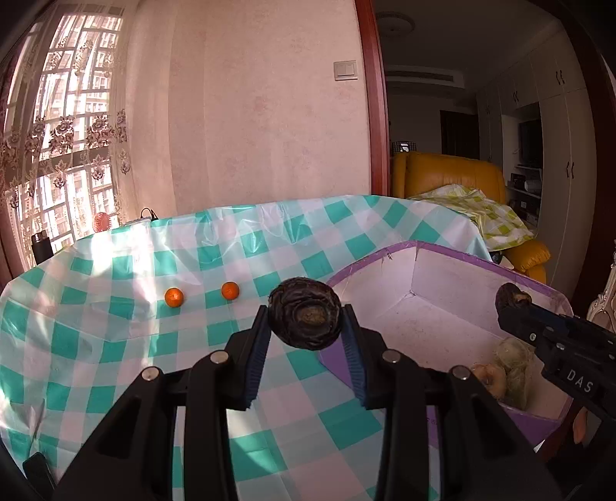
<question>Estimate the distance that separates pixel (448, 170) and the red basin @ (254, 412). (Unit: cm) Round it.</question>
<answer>Not in frame.</answer>
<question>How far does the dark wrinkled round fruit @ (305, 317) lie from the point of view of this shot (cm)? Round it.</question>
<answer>11</answer>
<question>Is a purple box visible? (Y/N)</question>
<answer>Y.</answer>
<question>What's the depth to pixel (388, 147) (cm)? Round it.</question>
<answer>75</answer>
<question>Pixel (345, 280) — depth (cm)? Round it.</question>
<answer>31</answer>
